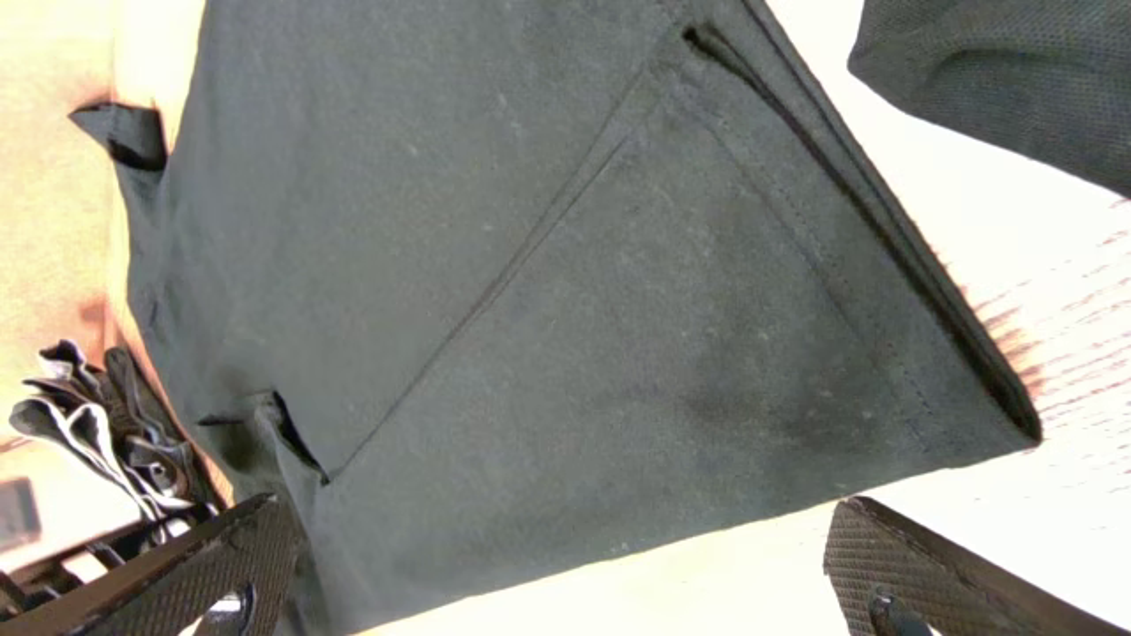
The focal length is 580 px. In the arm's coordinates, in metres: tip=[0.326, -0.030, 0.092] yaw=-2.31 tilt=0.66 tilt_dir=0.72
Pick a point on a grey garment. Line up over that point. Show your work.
Grey garment: at (523, 232)
Spot straight below the gripper: (770, 337)
Offset right in the picture ≈ -0.098 m
Offset up in the picture ≈ 0.017 m
Picture right, in the arm's axes = (cos(yaw), sin(yaw)) = (cos(-2.31), sin(-2.31)) = (-0.674, -0.739)
Picture up, in the arm's axes = (-sin(yaw), cos(yaw)) = (0.739, -0.674)
Move = offset right × picture right + offset up × picture up = -0.098 × (-0.674, -0.739) + 0.017 × (0.739, -0.674) = (0.079, 0.061) m
Target = tip + move = (0.326, -0.030) + (0.079, 0.061) = (0.405, 0.031) m
Length of the move = √(0.079² + 0.061²) = 0.100 m
Lined up before moving (within 0.02 m)? 0.100 ≥ 0.02, so no
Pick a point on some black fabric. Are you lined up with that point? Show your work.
Black fabric: at (1008, 69)
Spot straight below the gripper: (770, 337)
Offset right in the picture ≈ 0.042 m
Offset up in the picture ≈ 0.072 m
Picture right, in the arm's axes = (cos(yaw), sin(yaw)) = (cos(-2.31), sin(-2.31)) = (-0.674, -0.739)
Picture up, in the arm's axes = (-sin(yaw), cos(yaw)) = (0.739, -0.674)
Move = offset right × picture right + offset up × picture up = 0.042 × (-0.674, -0.739) + 0.072 × (0.739, -0.674) = (0.025, -0.080) m
Target = tip + move = (0.326, -0.030) + (0.025, -0.080) = (0.351, -0.110) m
Length of the move = √(0.025² + (-0.080)²) = 0.084 m
Lined up (within 0.02 m)? 0.084 ≥ 0.02, so no
